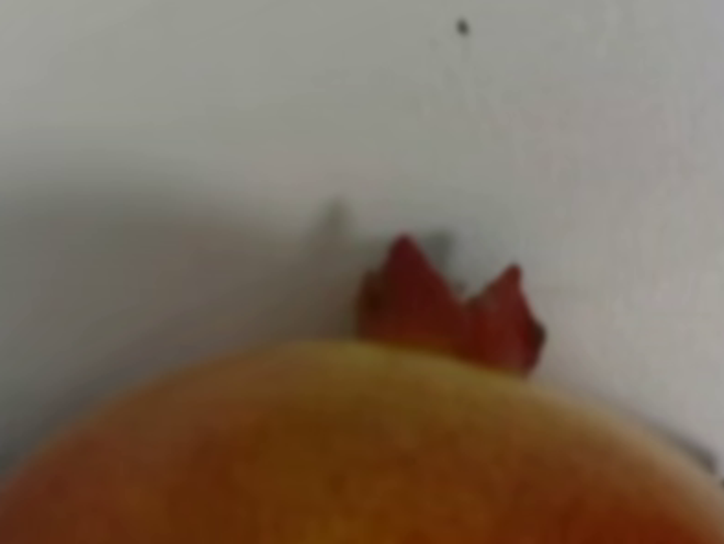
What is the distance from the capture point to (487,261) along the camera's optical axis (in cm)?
10.0

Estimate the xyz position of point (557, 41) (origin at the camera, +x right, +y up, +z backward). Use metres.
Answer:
(0.016, 0.019, -0.093)

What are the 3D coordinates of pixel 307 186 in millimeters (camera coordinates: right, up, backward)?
(-5, 7, -96)

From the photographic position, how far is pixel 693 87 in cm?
9.5

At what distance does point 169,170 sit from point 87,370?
0.022m

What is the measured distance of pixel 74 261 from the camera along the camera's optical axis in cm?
9.8

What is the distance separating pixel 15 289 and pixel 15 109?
0.055 feet

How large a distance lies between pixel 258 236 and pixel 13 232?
21 mm

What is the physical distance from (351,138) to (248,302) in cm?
1.8

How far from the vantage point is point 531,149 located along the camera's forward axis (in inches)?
3.80

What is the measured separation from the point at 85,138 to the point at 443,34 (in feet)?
0.102

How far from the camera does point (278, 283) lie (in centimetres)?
10.0

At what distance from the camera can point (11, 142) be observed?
9.3 cm

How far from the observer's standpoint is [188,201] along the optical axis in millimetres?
96

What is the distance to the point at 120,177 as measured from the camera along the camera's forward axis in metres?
0.095

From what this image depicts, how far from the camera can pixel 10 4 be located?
89 millimetres

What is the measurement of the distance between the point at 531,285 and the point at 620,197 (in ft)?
0.036

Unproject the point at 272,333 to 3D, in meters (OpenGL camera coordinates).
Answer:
(-0.008, -0.006, -0.102)
